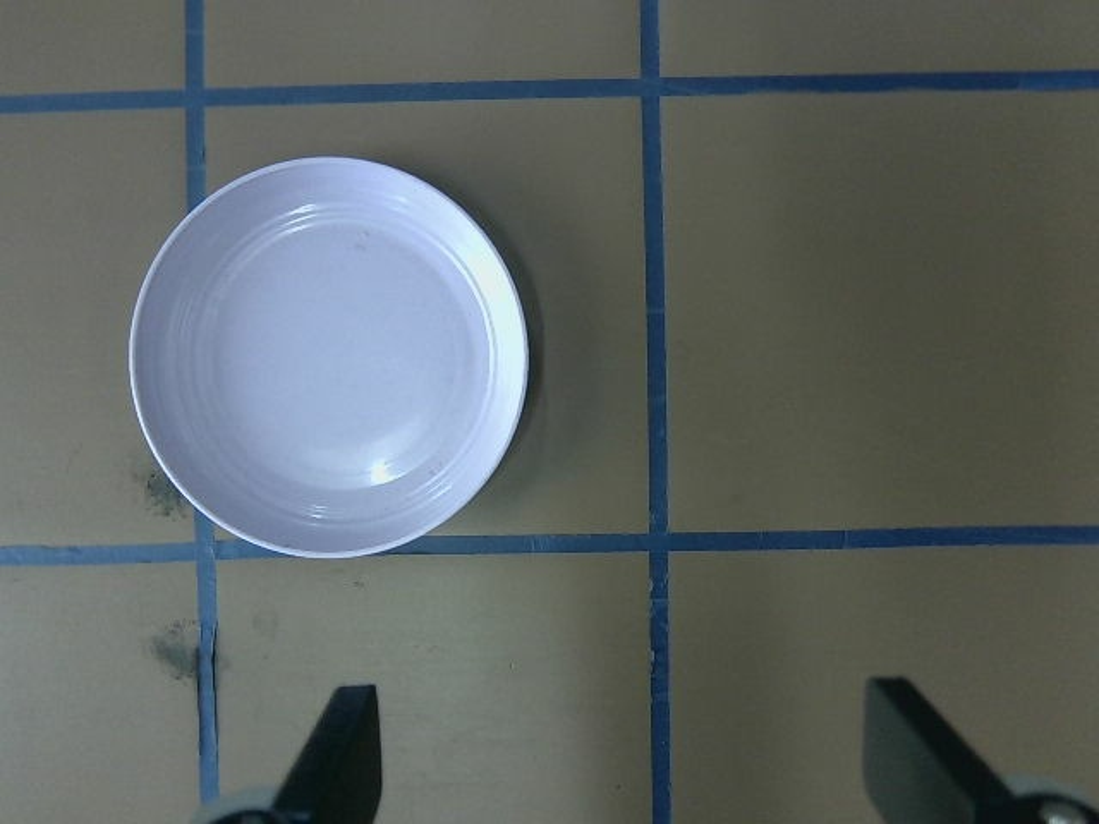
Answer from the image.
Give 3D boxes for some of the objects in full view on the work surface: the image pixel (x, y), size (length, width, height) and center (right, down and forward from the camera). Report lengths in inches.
white plate: [328, 356], [7.6, 7.5, 1.0], [-4.3, -1.1, 16.0] in

